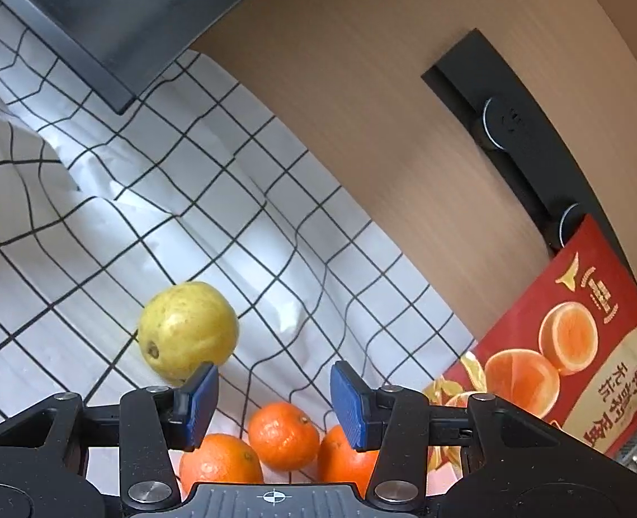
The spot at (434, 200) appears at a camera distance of 42.4 cm.
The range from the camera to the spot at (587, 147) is 41.2 cm.
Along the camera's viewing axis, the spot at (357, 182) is 41.3 cm out.
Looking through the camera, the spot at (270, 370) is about 34.8 cm away.
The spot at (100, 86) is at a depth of 23.0 cm.
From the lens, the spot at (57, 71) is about 29.5 cm away.
